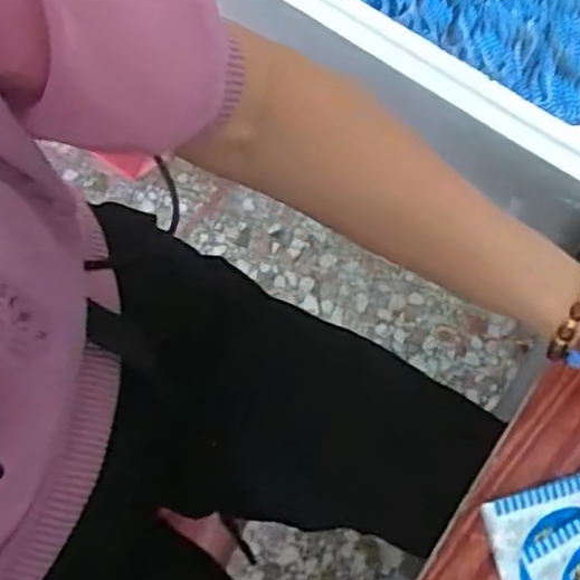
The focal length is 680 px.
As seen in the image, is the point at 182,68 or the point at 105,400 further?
the point at 105,400

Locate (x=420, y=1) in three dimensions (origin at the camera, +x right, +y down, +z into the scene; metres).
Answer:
(0.113, -0.256, 0.566)

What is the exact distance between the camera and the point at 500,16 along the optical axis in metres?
0.538

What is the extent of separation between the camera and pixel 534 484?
367 mm

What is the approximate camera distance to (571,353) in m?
0.300

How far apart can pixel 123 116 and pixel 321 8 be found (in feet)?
0.702

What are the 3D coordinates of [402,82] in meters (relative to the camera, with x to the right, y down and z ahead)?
(0.073, -0.137, 0.430)

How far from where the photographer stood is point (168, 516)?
1.939 ft

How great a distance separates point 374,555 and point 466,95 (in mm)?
718

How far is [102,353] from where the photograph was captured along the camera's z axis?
1.372 feet

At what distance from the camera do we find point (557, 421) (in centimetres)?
37.4

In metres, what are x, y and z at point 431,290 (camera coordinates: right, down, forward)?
(0.218, -0.002, 1.037)

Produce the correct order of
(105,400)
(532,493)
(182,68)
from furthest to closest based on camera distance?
(105,400) → (532,493) → (182,68)

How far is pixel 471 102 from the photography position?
1.346 feet

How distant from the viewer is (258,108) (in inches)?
13.48

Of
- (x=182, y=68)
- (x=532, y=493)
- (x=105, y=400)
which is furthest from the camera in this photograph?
(x=105, y=400)

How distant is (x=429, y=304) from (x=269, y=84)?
29.16 inches

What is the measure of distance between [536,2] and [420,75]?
0.680ft

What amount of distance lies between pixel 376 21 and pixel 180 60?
0.612 feet

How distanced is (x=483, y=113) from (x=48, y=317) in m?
0.261

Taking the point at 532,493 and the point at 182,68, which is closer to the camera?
the point at 182,68

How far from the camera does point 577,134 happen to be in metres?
0.386
